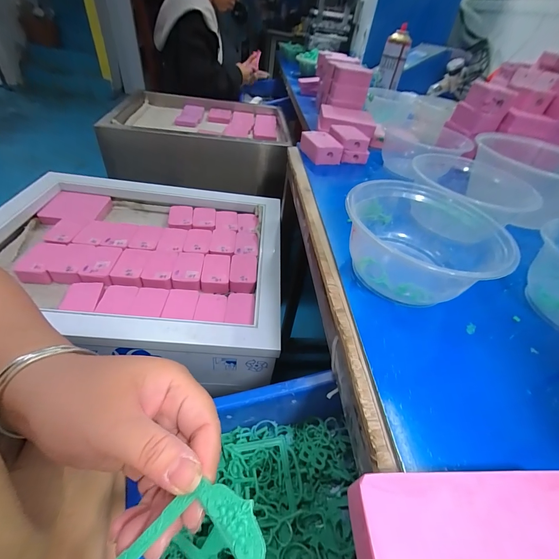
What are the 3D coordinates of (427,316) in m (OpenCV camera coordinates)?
(0.125, 0.031, 0.243)

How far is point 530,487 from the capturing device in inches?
5.29

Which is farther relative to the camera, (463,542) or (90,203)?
(90,203)

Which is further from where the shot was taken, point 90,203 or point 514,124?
point 90,203

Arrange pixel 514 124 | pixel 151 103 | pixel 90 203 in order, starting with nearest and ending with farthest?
pixel 514 124
pixel 90 203
pixel 151 103

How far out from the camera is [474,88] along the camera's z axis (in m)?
0.47

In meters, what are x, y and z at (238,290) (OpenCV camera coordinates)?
(-0.069, 0.018, 0.480)

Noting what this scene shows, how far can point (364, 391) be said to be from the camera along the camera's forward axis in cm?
18.9

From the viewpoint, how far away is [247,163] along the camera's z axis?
0.79 metres

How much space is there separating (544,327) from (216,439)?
0.927ft

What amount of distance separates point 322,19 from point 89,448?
52.83 inches

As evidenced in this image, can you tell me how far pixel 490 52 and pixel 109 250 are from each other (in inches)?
49.10

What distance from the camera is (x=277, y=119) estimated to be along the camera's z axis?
1.00 metres

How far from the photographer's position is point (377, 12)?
0.88m

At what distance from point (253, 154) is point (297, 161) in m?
0.36

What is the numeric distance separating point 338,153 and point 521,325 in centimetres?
33.1

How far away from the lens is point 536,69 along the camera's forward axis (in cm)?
70.9

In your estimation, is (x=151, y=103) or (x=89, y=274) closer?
(x=89, y=274)

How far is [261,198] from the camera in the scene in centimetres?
66.4

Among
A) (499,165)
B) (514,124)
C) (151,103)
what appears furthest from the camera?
(151,103)

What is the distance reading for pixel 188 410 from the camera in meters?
0.15

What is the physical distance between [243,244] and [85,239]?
27.5cm

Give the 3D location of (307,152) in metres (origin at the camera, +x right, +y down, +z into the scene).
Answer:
(0.047, -0.210, 0.475)
